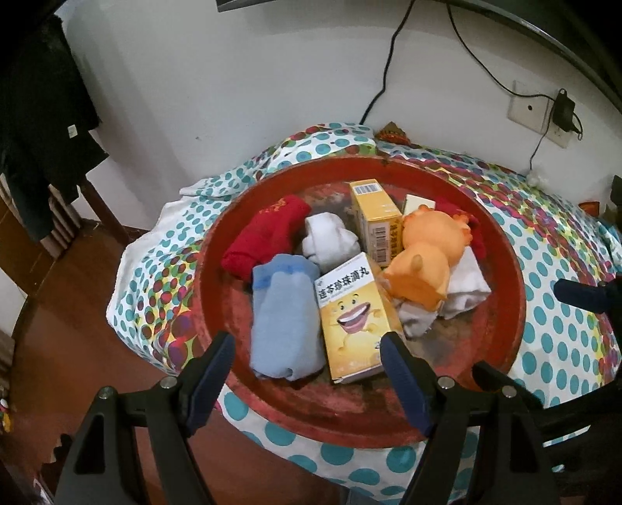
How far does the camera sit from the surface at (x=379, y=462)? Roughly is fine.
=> 13 centimeters
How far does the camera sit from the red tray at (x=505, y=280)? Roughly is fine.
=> 18 centimeters
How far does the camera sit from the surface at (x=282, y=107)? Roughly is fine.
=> 42 centimeters
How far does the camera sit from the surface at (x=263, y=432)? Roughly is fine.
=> 15 centimeters
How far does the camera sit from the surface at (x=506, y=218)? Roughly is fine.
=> 26 centimeters
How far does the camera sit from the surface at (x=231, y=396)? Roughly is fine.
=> 17 centimeters
